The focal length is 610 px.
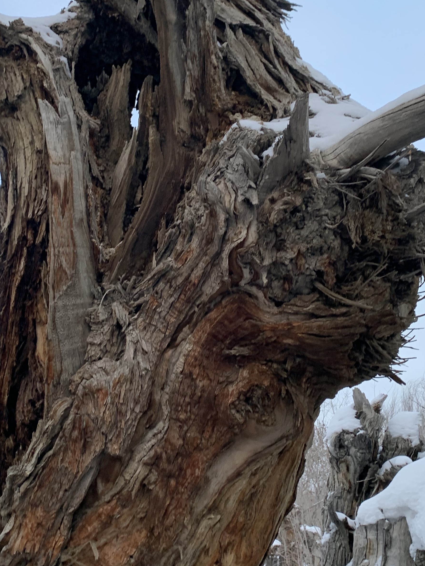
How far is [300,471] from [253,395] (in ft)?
1.96

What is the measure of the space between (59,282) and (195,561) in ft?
4.40

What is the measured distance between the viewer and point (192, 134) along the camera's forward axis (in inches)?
129

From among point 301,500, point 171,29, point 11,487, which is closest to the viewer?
point 11,487

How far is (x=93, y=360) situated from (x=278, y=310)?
2.83 ft

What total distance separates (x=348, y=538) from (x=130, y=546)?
5178 millimetres

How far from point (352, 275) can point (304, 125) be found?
2.20 ft

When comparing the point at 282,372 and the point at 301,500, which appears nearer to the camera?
the point at 282,372

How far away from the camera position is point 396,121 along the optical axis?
2.41 m

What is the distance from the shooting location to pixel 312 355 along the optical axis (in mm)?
2725

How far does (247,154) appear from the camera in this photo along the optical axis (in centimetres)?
263

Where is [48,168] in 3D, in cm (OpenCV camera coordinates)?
(-85, -59, 312)

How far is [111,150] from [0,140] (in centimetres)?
67

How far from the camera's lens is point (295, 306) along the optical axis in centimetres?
255

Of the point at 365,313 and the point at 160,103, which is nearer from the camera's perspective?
the point at 365,313

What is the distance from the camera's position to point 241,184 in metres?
2.59

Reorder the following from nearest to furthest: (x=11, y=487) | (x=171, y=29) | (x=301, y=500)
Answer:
(x=11, y=487)
(x=171, y=29)
(x=301, y=500)

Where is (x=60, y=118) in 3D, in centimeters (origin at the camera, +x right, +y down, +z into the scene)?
(-78, -85, 309)

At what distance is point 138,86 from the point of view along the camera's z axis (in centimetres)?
405

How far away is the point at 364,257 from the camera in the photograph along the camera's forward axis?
8.85 feet

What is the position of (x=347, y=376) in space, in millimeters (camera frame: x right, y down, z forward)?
(606, 418, 2849)

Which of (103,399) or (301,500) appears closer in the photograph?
(103,399)

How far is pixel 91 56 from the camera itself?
12.8 feet
